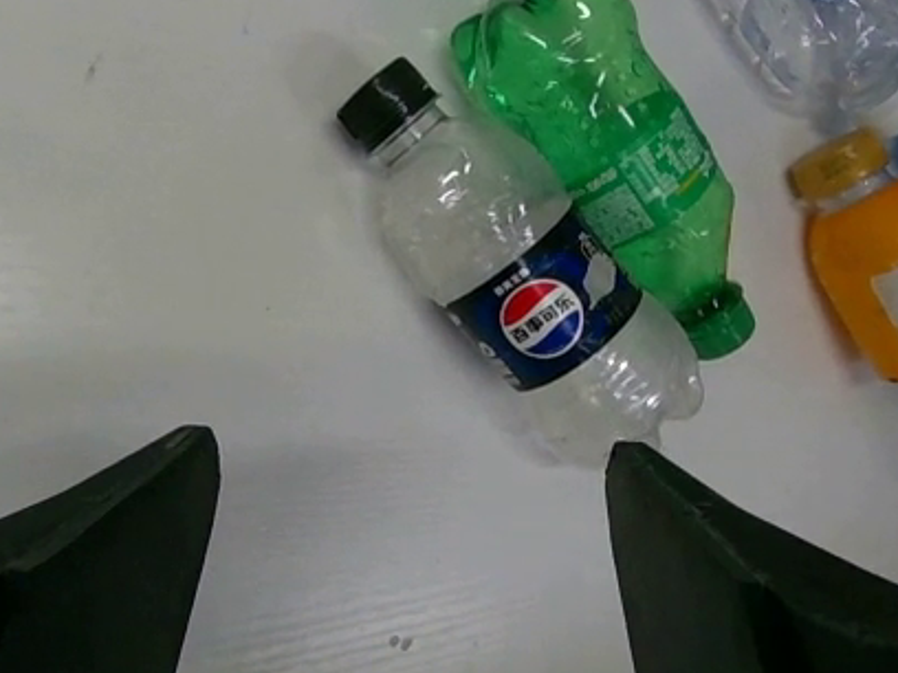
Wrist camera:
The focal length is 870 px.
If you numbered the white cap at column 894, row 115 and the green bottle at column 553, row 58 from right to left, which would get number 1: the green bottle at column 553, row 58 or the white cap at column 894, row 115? the white cap
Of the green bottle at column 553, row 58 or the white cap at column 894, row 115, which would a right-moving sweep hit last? the white cap
